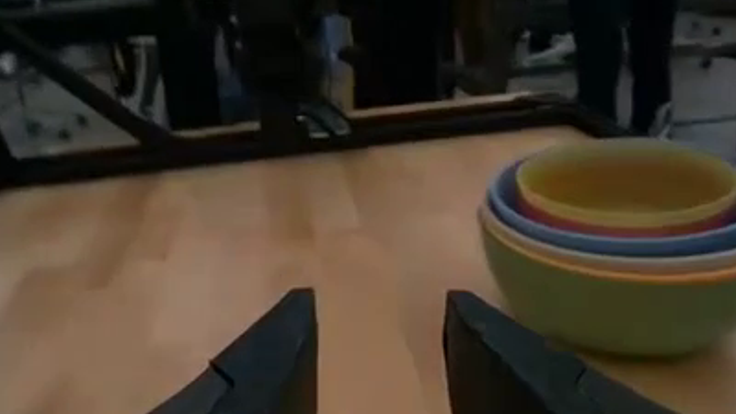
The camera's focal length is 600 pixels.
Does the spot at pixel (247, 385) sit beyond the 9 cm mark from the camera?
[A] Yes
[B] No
B
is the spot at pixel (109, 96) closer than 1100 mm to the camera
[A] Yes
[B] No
A
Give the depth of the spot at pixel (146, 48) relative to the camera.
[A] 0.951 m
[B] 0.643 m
A
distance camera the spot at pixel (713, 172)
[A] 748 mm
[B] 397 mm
B
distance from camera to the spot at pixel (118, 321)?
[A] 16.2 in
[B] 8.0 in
A
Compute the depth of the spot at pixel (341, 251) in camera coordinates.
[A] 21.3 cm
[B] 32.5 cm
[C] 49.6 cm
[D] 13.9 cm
C
